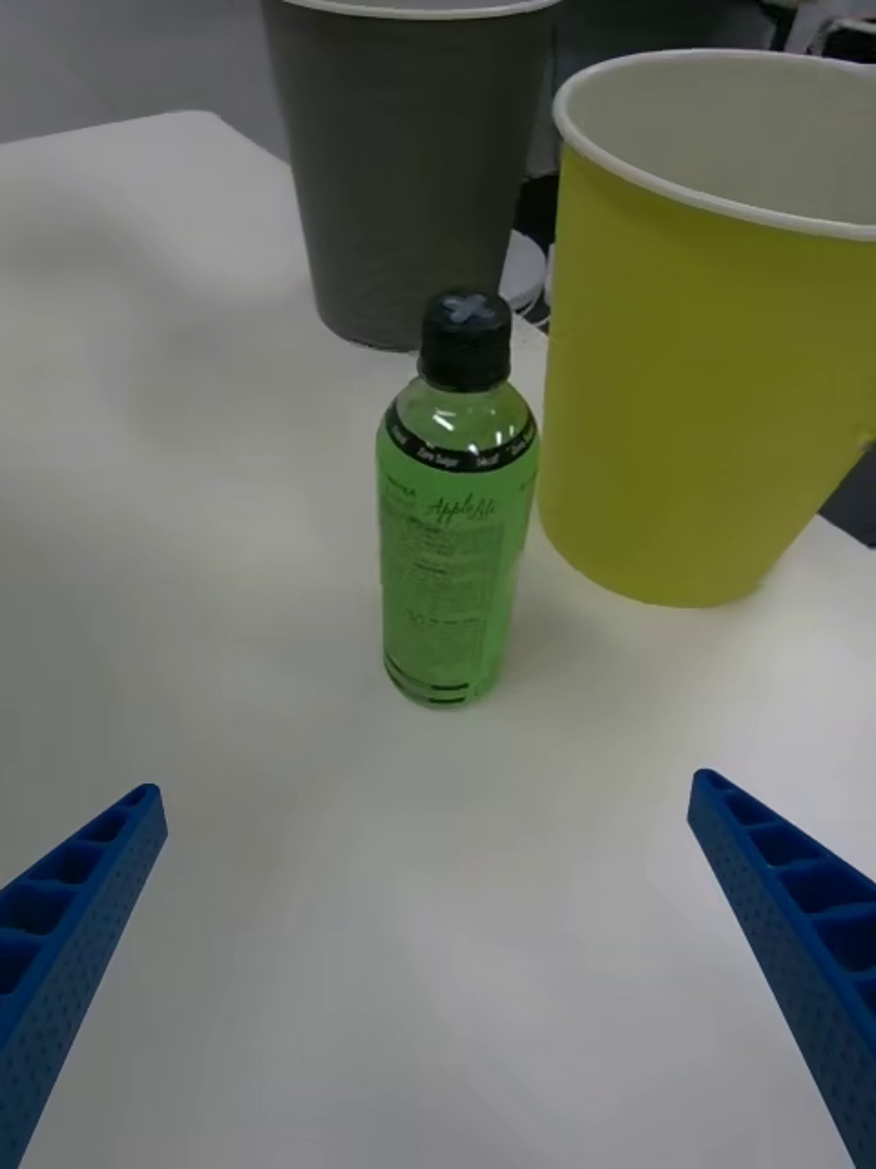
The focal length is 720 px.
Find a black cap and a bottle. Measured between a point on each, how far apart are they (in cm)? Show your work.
Black cap: at (460, 338), depth ≈ 22.8 cm
Bottle: at (457, 464), depth ≈ 25.1 cm
Offset in the image plane ≈ 3.6 cm
Depth offset = 25.1 - 22.8 = 2.3 cm
Distance = sqrt(offset in the image plane^2 + depth offset^2) = sqrt(3.6^2 + 2.3^2) = 4.3 cm
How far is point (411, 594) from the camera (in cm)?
30.6
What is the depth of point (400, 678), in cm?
36.6
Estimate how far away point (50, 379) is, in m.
0.546
